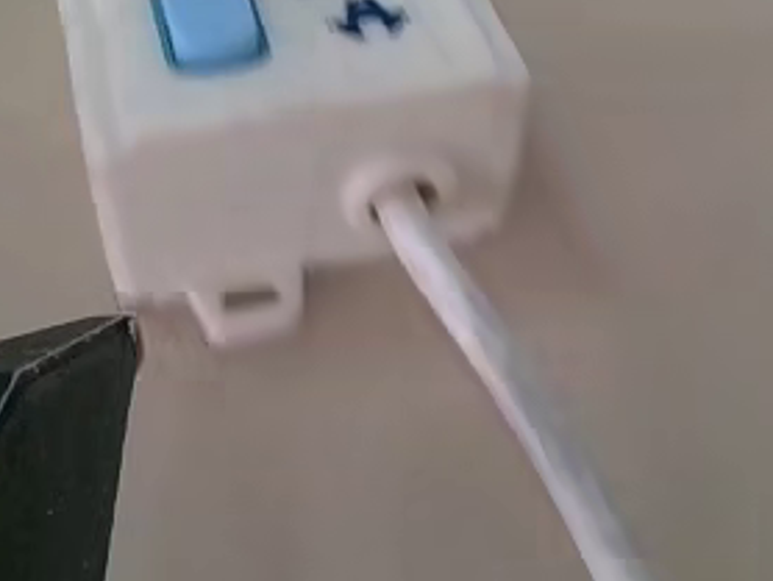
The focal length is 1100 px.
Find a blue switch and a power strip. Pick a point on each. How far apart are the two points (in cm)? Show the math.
Blue switch: at (209, 23), depth ≈ 14.7 cm
Power strip: at (287, 59), depth ≈ 14.7 cm
Gap in the image plane ≈ 1.1 cm
Depth gap = 14.7 − 14.7 = 0.0 cm
Straight-line distance = √(gap in the image plane² + depth gap²) = √(1.1² + 0.0²) = 1.1 cm
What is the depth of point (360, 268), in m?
0.176
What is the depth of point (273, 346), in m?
0.165
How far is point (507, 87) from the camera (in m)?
0.151
